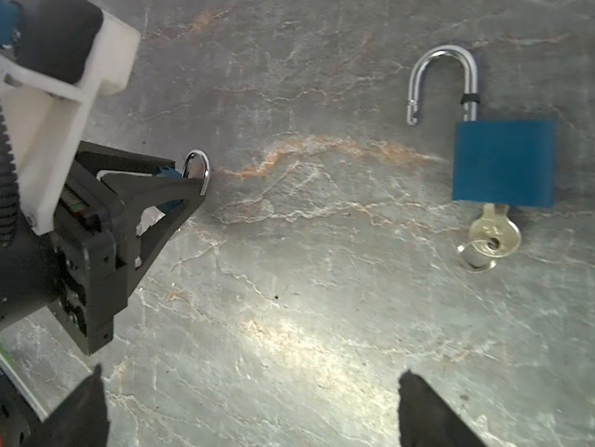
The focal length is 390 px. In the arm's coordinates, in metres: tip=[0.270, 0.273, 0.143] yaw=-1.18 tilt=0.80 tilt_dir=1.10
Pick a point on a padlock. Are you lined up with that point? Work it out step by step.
Padlock: pixel (503, 150)
Where the gripper would land if lowered straight down: (388, 301)
Gap right in the image ≈ 0.055 m
Gap up in the image ≈ 0.067 m
Image right, in the arm's axes = (cos(yaw), sin(yaw)) = (cos(-1.18), sin(-1.18)) = (0.381, -0.925)
Image up, in the arm's axes = (-sin(yaw), cos(yaw)) = (0.925, 0.381)
Move = gap right * image right + gap up * image up = 0.055 * (0.381, -0.925) + 0.067 * (0.925, 0.381) = (0.083, -0.025) m
New position = tip + move = (0.270, 0.273) + (0.083, -0.025) = (0.353, 0.248) m
Distance to move = sqrt(0.083^2 + (-0.025)^2) = 0.087 m
Lined up (within 0.02 m)? 0.087 >= 0.02, so no
